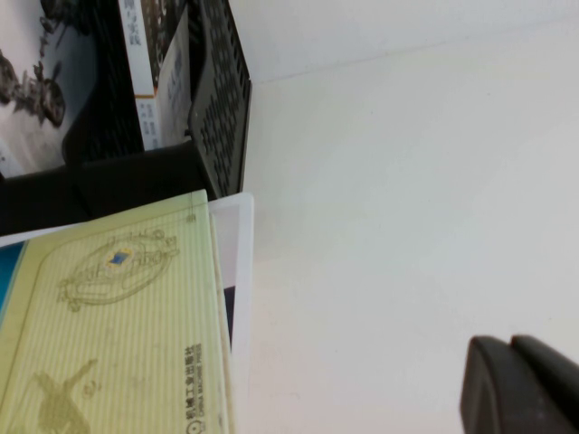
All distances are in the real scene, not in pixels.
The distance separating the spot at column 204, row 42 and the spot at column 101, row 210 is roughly 15 centimetres.
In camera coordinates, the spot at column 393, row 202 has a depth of 40 centimetres.
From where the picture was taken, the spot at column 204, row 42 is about 42 centimetres away.
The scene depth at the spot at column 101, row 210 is 38 centimetres.
